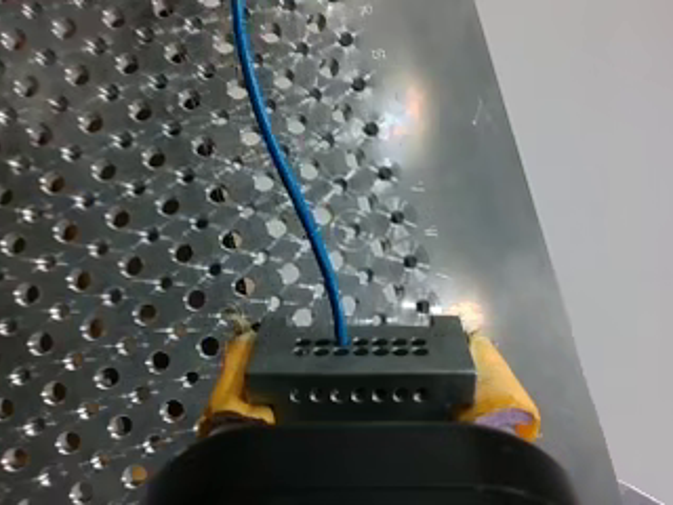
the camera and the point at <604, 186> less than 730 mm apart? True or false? True
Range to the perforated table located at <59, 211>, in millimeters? Approximately 254 mm.
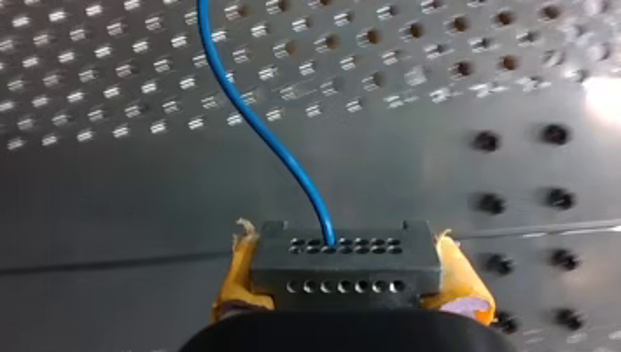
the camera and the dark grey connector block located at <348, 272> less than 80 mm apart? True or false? False
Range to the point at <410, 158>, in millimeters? Approximately 250 mm.
